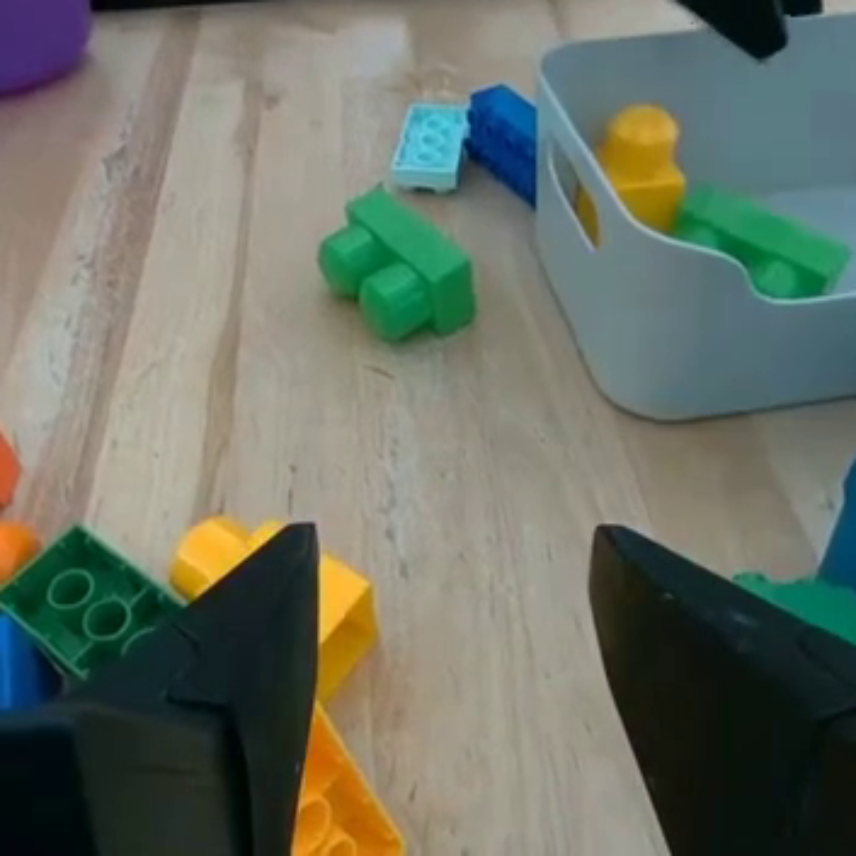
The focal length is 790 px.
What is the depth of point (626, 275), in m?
0.25
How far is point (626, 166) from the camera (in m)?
0.30
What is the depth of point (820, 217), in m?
0.35
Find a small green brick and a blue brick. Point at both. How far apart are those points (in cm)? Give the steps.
Small green brick: pixel (391, 263), depth ≈ 31.2 cm
Blue brick: pixel (505, 120), depth ≈ 36.3 cm
Difference across the image ≈ 9.4 cm
Depth difference = 36.3 − 31.2 = 5.1 cm
Distance = √(difference across the image² + depth difference²) = √(9.4² + 5.1²) = 10.7 cm
